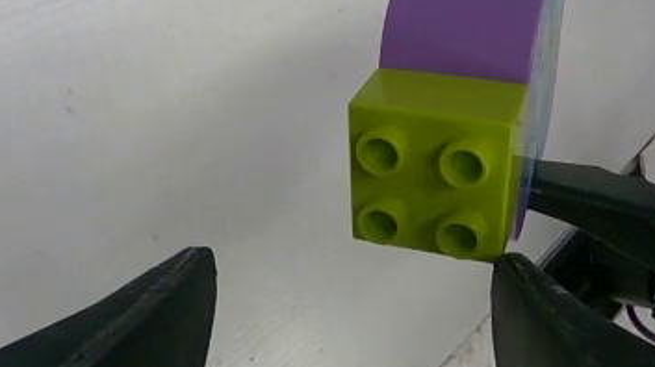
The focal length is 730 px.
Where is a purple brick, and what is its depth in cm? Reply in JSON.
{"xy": [453, 23], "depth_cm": 14.7}
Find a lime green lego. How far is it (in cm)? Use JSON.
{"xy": [433, 136], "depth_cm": 13.4}
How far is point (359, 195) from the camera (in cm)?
14.4
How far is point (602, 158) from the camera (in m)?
0.616
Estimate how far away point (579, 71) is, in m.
0.574
